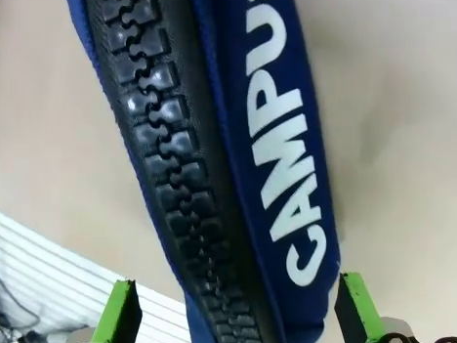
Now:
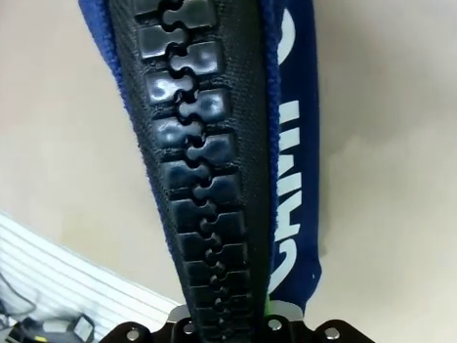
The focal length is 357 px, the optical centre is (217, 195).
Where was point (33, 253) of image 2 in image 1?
[37, 266]
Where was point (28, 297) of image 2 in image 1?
[32, 310]
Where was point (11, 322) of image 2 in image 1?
[15, 336]
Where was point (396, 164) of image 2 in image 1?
[378, 158]
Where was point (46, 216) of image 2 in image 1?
[50, 222]
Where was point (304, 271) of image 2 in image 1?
moved
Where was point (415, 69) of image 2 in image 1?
[389, 67]
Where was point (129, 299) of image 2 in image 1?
hidden
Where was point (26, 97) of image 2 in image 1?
[31, 107]
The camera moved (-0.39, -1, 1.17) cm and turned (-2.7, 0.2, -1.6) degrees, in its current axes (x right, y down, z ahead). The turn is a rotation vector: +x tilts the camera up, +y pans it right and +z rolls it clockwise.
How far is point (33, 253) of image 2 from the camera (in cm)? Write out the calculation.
Same point in image 1: (37, 266)
Lens distortion: too large to triangulate
Depth by eye ≈ 48.7 cm
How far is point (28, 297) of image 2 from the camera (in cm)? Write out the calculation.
Same point in image 1: (32, 310)
Lens distortion: too large to triangulate
Depth by eye ≈ 55.8 cm
